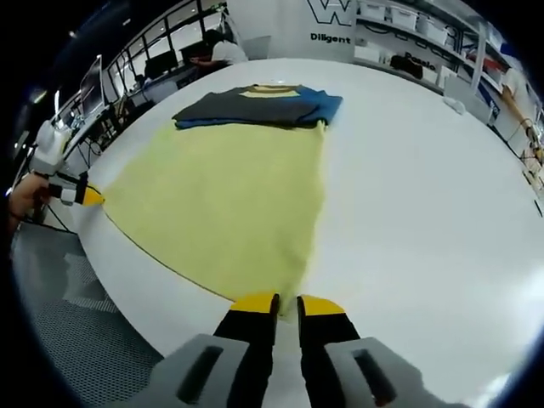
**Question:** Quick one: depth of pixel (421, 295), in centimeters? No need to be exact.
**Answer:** Its depth is about 10 centimeters.

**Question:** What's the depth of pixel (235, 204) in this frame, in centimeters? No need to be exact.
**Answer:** Roughly 17 centimeters from the viewpoint.

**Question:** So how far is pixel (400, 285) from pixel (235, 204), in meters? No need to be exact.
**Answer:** ~0.16 meters

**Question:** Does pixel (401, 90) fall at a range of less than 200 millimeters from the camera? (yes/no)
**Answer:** No.

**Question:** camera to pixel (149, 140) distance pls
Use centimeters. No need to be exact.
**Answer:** Pixel (149, 140) sits about 29 centimeters away.

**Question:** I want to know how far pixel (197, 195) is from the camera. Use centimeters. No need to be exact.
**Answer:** 18 centimeters, roughly.

